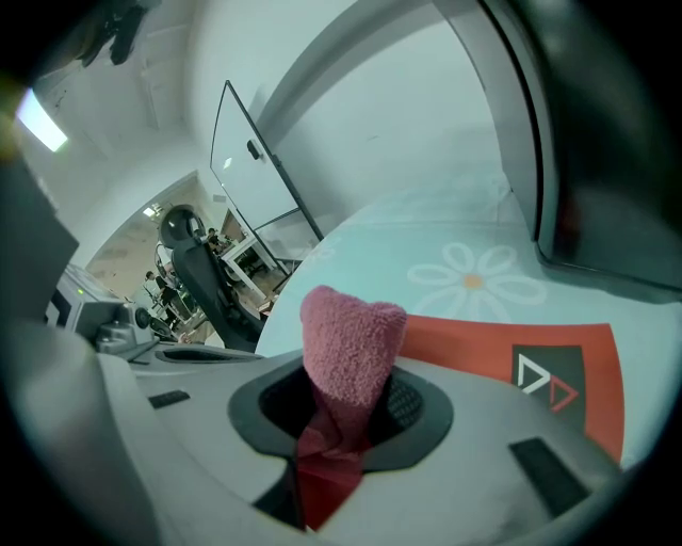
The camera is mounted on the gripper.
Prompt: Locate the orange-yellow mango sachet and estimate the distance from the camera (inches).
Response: Not in this picture.

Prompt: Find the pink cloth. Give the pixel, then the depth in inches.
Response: 353,346, 2.5 inches

